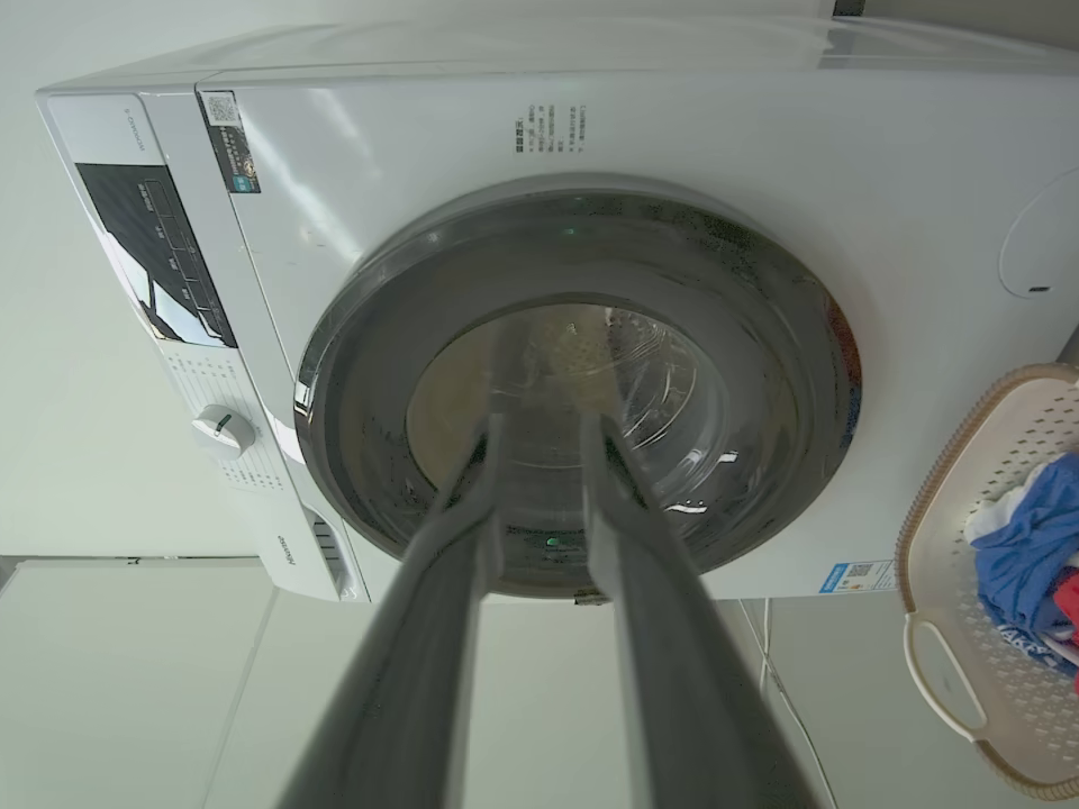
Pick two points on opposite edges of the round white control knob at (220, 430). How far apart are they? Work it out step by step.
Actual span ~ 5.2 cm
Edge pixels: (200, 413), (243, 451)
Span in the image = sqrt((243 - 200)**2 + (451 - 413)**2) = 57 px
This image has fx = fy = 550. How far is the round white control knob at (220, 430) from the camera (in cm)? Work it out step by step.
Distance from the camera = focal length * actual span / span in the image = 550 * 5.2 / 57 = 50.2 cm
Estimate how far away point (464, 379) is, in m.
0.498
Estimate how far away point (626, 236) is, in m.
0.362
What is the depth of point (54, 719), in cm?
118.6
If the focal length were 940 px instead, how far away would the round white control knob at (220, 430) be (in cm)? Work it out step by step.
Distance from the camera = focal length * actual span / span in the image = 940 * 5.2 / 57 = 85.8 cm
